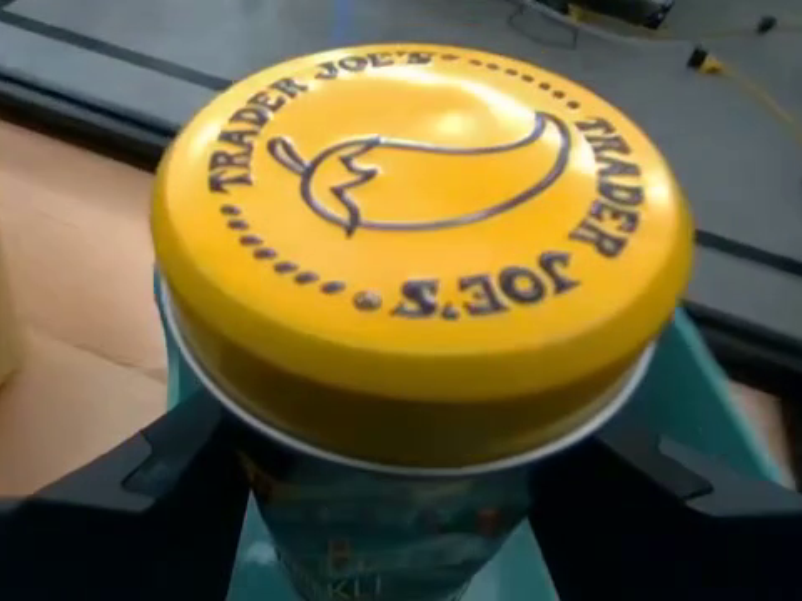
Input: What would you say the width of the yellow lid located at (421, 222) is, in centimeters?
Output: 5.2 centimeters
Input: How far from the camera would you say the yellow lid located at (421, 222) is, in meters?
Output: 0.053 meters
